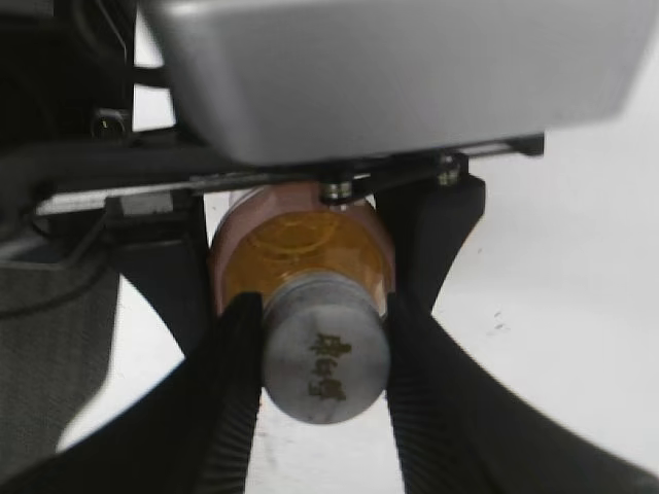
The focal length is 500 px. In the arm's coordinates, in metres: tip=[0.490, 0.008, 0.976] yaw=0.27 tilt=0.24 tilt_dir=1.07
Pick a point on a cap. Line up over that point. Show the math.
Cap: at (326, 355)
Spot straight below the gripper: (327, 334)
Error right in the image ≈ -0.002 m
Error up in the image ≈ 0.003 m
Image right, in the arm's axes = (cos(yaw), sin(yaw)) = (cos(0.27), sin(0.27)) = (0.964, 0.267)
Image up, in the arm's axes = (-sin(yaw), cos(yaw)) = (-0.267, 0.964)
Move = error right × image right + error up × image up = -0.002 × (0.964, 0.267) + 0.003 × (-0.267, 0.964) = (-0.003, 0.002) m
Target = tip + move = (0.490, 0.008) + (-0.003, 0.002) = (0.487, 0.010) m
Length of the move = √((-0.003)² + 0.002²) = 0.004 m
Lined up before moving (within 0.02 m)? 0.004 < 0.02, so yes
